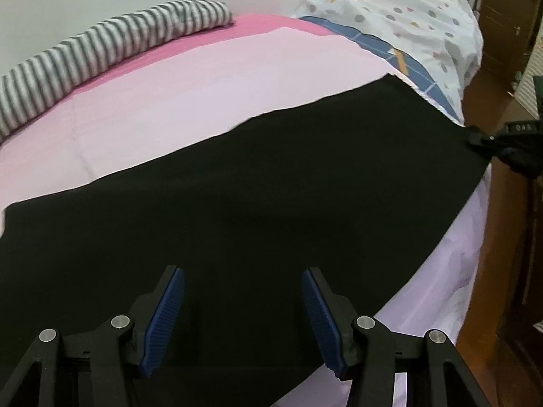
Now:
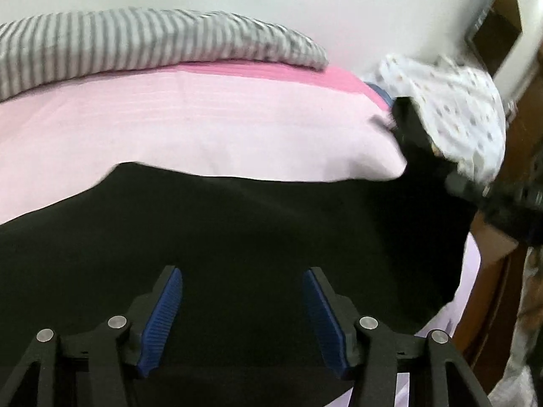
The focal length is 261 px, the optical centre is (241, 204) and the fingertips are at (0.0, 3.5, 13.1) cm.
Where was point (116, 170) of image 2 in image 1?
[6, 213]
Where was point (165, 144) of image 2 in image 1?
[53, 171]
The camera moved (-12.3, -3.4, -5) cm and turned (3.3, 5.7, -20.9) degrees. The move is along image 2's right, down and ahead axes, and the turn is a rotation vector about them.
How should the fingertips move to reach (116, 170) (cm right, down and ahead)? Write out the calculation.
In image 1: (6, 213)
Lens distortion: too large to triangulate
Depth by eye ≈ 20.0 cm
Right of the camera ≈ -10.5 cm
Down from the camera ≈ -2.9 cm
Offset = (right, down, depth) − fingertips = (-10.5, -2.9, 20.0) − (0.0, 3.5, 13.1) = (-10.5, -6.4, 6.9) cm
Would closing now pinch that exact spot? no
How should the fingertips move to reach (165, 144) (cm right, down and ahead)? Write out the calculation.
In image 1: (53, 171)
Lens distortion: too large to triangulate
Depth by eye ≈ 26.2 cm
Right of the camera ≈ -8.0 cm
Down from the camera ≈ -6.4 cm
Offset = (right, down, depth) − fingertips = (-8.0, -6.4, 26.2) − (0.0, 3.5, 13.1) = (-8.0, -9.9, 13.1) cm
Would closing now pinch that exact spot? no
